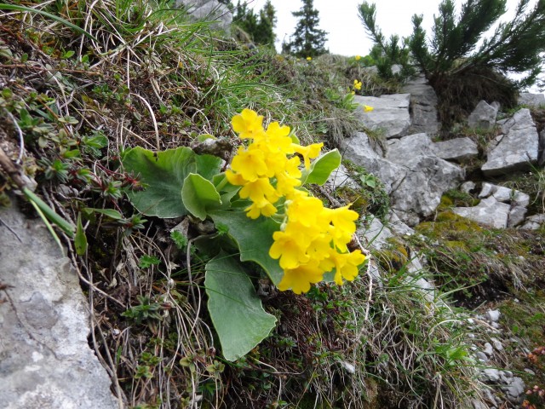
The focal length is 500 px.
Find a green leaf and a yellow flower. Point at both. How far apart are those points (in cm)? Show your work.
Green leaf: at (235, 308), depth ≈ 29.6 cm
Yellow flower: at (301, 278), depth ≈ 28.0 cm
Difference across the image ≈ 4.3 cm
Depth difference = 29.6 − 28.0 = 1.6 cm
Distance = √(difference across the image² + depth difference²) = √(4.3² + 1.6²) = 4.6 cm
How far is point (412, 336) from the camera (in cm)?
39.4
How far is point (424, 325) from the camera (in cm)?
40.2
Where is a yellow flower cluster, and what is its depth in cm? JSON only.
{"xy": [304, 211], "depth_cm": 27.6}
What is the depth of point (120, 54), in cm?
35.9
